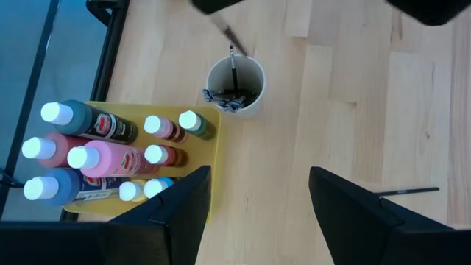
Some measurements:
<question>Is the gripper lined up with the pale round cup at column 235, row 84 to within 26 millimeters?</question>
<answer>yes</answer>
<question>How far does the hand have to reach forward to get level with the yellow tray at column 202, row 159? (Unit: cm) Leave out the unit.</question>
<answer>29.3</answer>
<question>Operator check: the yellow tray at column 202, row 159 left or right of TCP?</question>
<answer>left</answer>
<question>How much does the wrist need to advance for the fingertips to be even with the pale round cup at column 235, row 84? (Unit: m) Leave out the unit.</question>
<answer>0.277</answer>
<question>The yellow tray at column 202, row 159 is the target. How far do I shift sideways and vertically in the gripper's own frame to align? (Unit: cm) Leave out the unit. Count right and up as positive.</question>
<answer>-7.4, -13.3</answer>
